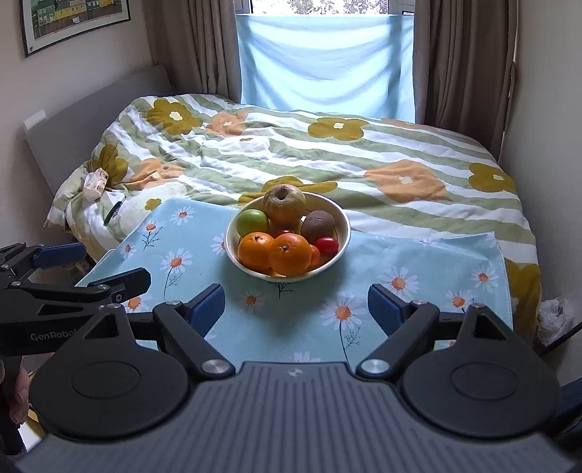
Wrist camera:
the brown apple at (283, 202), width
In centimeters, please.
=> From the image, the width of the brown apple at (283, 202) is estimated at 7.0 centimeters.
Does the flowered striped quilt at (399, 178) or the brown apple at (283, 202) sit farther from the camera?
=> Between the flowered striped quilt at (399, 178) and the brown apple at (283, 202), the object deeper in the scene is the flowered striped quilt.
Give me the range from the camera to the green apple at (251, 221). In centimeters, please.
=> Relative to the camera, the green apple at (251, 221) sits at a depth of 42.4 centimeters.
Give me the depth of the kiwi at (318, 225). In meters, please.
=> The camera sees the kiwi at (318, 225) at a depth of 0.421 meters.
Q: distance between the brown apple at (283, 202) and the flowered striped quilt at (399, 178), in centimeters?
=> The brown apple at (283, 202) and the flowered striped quilt at (399, 178) are 59.6 centimeters apart.
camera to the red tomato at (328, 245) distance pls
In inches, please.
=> The distance between the lens and the red tomato at (328, 245) is 15.6 inches.
